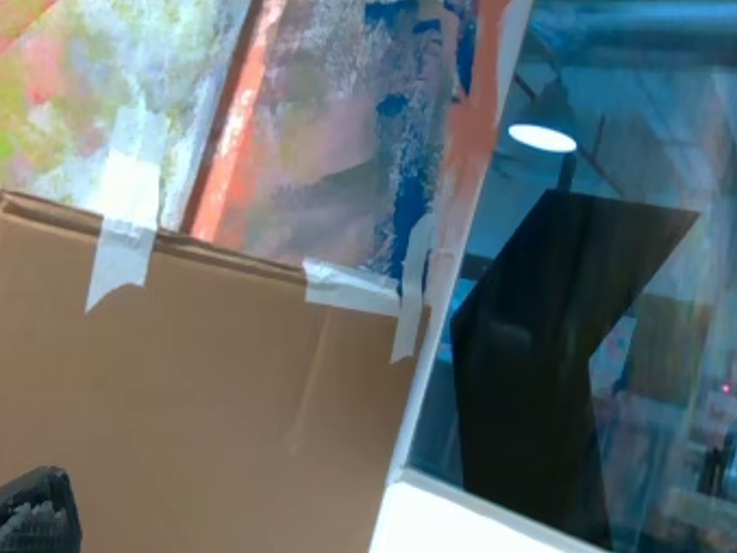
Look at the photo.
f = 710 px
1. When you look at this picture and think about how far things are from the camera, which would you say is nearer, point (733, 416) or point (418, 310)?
point (733, 416)
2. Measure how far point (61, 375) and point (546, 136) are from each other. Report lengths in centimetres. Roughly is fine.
68 cm
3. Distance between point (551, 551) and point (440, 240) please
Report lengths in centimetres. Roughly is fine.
42 cm
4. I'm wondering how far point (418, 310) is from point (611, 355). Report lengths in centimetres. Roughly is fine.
25 cm
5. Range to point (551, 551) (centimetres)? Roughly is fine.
86 cm
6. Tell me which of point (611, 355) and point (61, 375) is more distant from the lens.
point (611, 355)
